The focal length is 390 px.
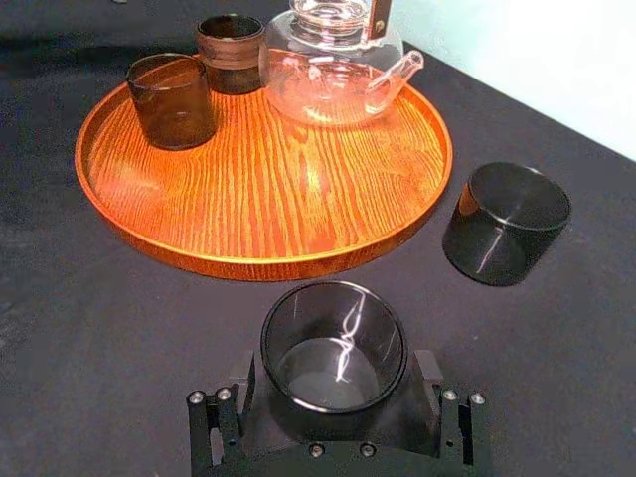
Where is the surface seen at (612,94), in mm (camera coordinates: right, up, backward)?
(287, 147, -380)

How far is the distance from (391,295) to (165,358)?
144 millimetres

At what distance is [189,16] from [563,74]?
19.95 inches

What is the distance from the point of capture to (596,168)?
363 millimetres

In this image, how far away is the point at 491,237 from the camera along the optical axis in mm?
244

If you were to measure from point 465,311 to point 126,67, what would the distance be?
460 mm

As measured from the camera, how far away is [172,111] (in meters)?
0.32

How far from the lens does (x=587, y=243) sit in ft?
0.98

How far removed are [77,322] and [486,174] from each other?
283 millimetres

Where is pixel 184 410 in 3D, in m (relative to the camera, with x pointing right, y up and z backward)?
(-0.071, -0.087, -0.204)

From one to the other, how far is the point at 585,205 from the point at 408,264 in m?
0.18

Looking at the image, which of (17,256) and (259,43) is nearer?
(17,256)

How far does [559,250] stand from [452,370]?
140 mm

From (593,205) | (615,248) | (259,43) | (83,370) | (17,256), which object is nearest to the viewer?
(83,370)

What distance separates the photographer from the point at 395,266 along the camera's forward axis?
27.5 centimetres

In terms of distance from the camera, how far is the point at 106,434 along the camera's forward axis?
0.20 metres

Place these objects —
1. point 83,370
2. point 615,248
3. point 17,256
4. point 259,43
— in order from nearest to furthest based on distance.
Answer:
point 83,370, point 17,256, point 615,248, point 259,43

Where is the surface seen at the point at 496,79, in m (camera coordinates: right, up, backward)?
(0.214, 0.201, -0.473)

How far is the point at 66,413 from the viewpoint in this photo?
0.20m

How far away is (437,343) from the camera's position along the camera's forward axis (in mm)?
237

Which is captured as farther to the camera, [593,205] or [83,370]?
[593,205]

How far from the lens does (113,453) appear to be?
0.19 metres

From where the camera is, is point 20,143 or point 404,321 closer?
point 404,321
